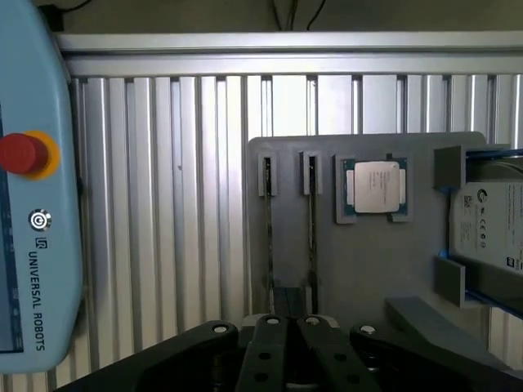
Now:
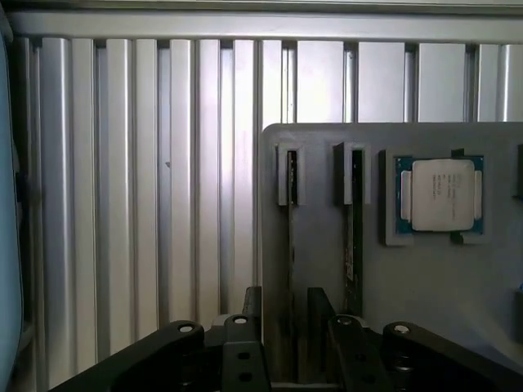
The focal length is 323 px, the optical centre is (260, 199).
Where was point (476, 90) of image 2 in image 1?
[406, 108]
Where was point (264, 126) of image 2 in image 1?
[249, 138]
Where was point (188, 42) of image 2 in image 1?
[192, 78]
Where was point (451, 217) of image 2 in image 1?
[383, 202]
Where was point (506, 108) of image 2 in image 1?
[428, 120]
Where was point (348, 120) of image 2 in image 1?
[311, 131]
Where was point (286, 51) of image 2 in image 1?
[265, 82]
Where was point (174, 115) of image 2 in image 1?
[183, 132]
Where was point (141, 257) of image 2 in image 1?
[162, 235]
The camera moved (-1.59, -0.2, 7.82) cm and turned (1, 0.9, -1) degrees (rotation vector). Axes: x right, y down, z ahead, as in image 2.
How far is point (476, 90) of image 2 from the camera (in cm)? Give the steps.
Match in image 1: (406, 108)
Lens distortion: small
With the camera's turn undone = (406, 108) rotated by (-1, -0.9, 1) degrees = (401, 117)
Parallax in x = 401 − 476 = -75 px
Pixels from centre = 401 − 260 = 141 px
Depth = (focal length × move right − pixels from centre × move ahead) / parallax = (323 × (-1.59) − 141 × 7.82) / (-75) = (-513.57 − 1102.62) / (-75) = -1616.19 / (-75) = 21.5 cm
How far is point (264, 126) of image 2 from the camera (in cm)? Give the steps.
Match in image 1: (249, 138)
Lens distortion: small
With the camera's turn undone = (249, 138) rotated by (-1, -0.9, 1) degrees = (245, 144)
Parallax in x = 245 − 264 = -19 px
Pixels from centre = 245 − 260 = -15 px
Depth = (focal length × move right − pixels from centre × move ahead) / parallax = (323 × (-1.59) − (-15) × 7.82) / (-19) = (-513.57 − (-117.3)) / (-19) = -396.27 / (-19) = 20.9 cm
